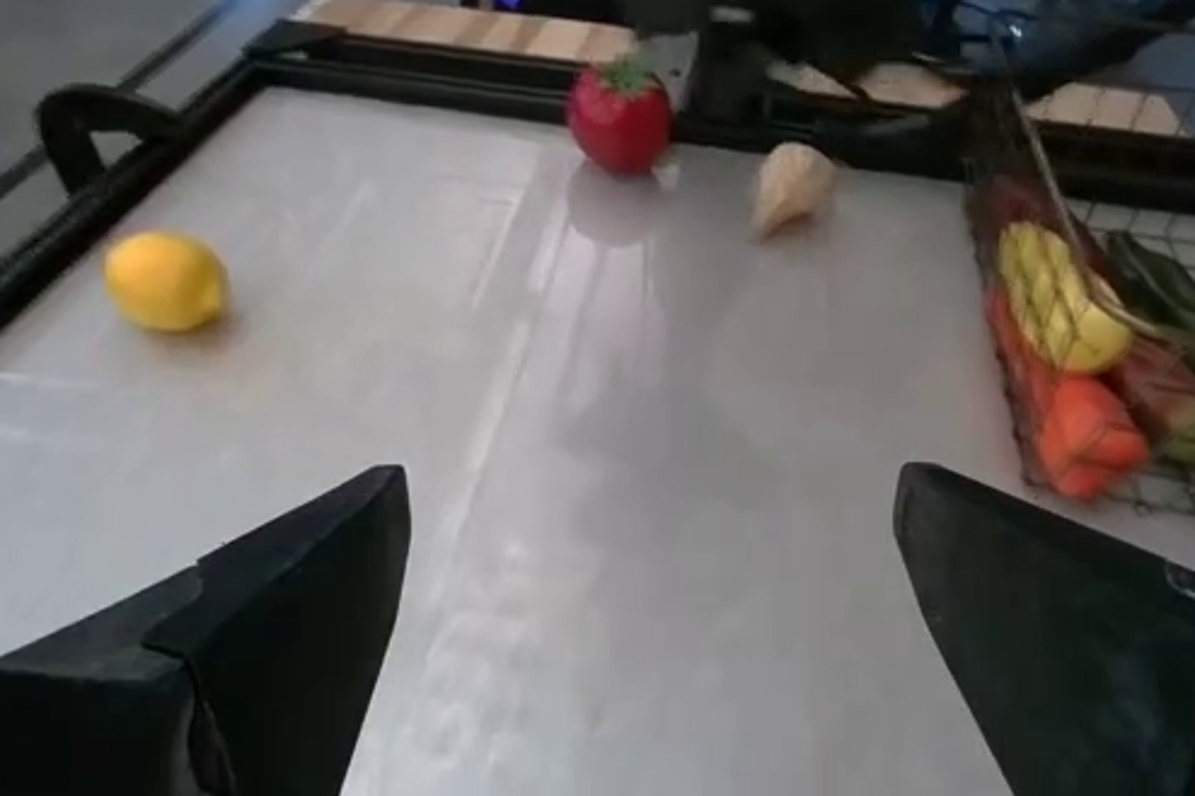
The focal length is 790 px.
breadth of the lemon at x=168, y=284: 2.3 in
